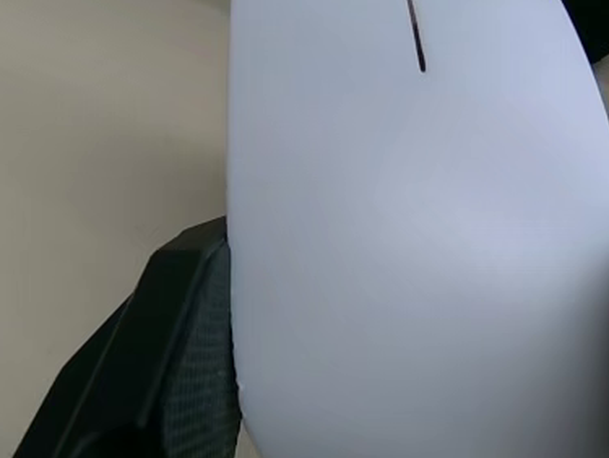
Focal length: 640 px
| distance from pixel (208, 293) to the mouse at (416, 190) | 2.7 centimetres |
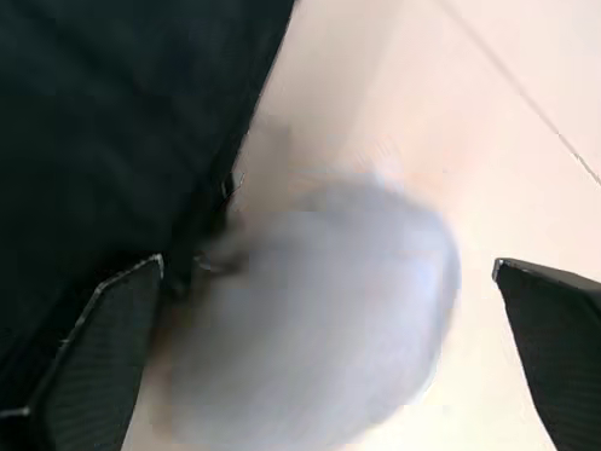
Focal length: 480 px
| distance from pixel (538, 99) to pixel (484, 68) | 3.6 centimetres |
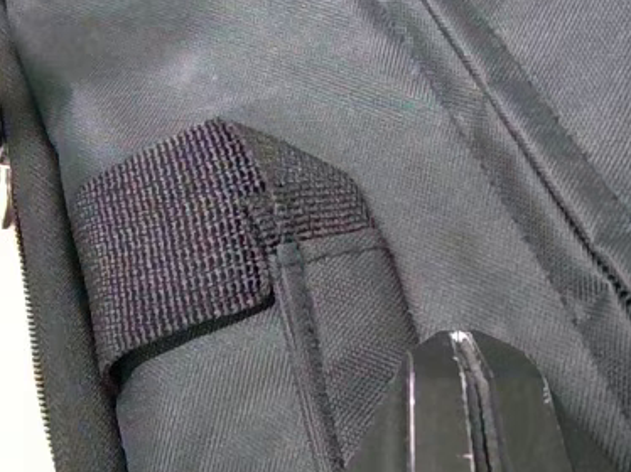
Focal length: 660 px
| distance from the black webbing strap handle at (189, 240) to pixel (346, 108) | 4.0 centimetres |
